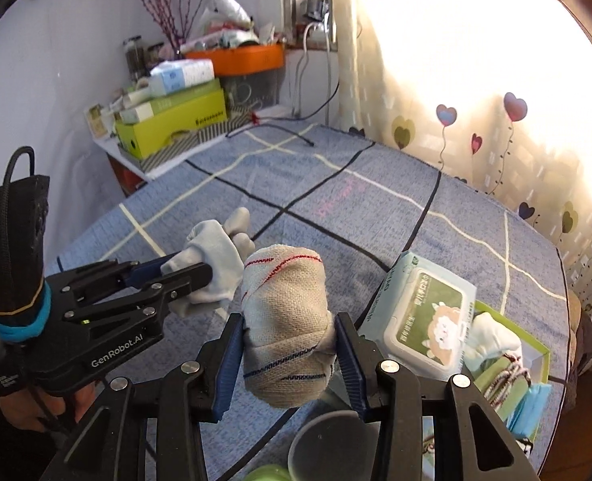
<question>How much is the distance from the surface at column 315, row 395 to the surface at column 89, row 231?</question>
<answer>447 mm</answer>
<question>Which is more close to camera, the surface at column 93, row 377 or the surface at column 414, row 425?</question>
<answer>the surface at column 414, row 425</answer>
<question>Does the surface at column 387, row 377 sit beyond the 50 mm mark from the camera?</question>
<answer>yes</answer>
